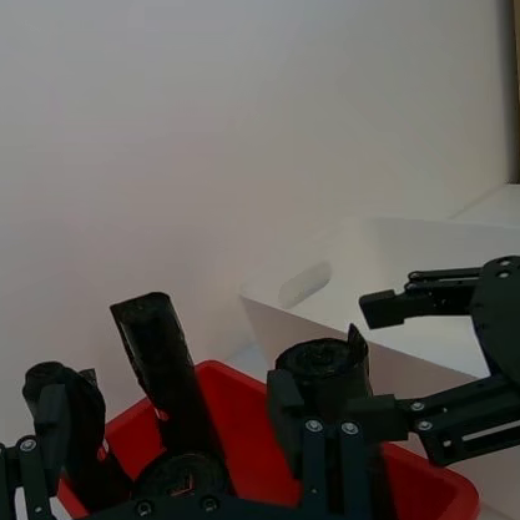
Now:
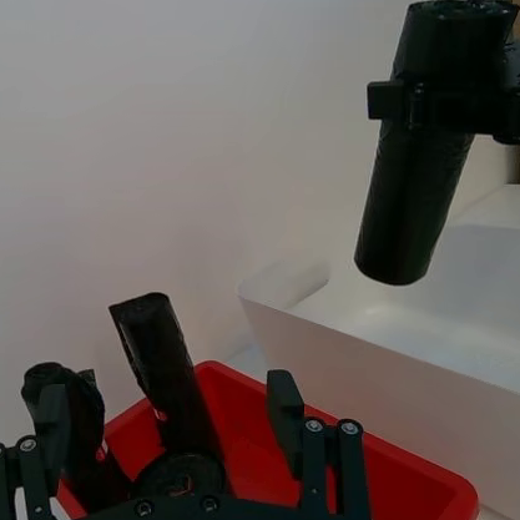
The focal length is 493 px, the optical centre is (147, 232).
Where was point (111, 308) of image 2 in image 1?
[112, 308]
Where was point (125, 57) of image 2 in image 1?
[125, 57]
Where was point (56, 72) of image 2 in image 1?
[57, 72]
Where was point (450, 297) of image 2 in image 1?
hidden
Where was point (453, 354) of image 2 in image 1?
[453, 354]
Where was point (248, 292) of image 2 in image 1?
[249, 291]
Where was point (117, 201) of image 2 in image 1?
[118, 200]
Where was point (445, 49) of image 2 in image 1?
moved
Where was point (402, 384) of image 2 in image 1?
[403, 383]
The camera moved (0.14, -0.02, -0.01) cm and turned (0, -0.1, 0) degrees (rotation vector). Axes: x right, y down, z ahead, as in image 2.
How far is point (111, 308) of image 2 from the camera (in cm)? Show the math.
Match in image 1: (112, 308)
Lens distortion: small
Without the rotation = (112, 308) rotated by (0, 0.1, 0) degrees = (113, 308)
Disparity in x = 113 - 111 = 2 px, too small to triangulate
Estimated depth ≈ 41.9 cm
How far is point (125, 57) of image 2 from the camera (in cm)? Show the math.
Match in image 1: (125, 57)
Lens distortion: small
Without the rotation = (125, 57) rotated by (0, 0.1, 0) degrees = (126, 57)
Disparity in x = 126 - 125 = 1 px, too small to triangulate
Estimated depth ≈ 46.6 cm
